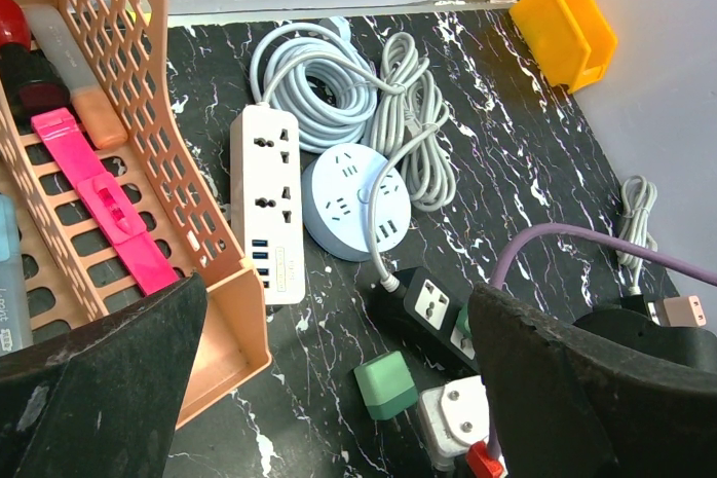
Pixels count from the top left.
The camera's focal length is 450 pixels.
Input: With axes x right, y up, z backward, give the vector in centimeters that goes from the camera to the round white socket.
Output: (1.5, 3.1, -40.3)
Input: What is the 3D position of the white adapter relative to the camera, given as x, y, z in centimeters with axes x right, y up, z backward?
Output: (6.7, -10.4, -25.3)
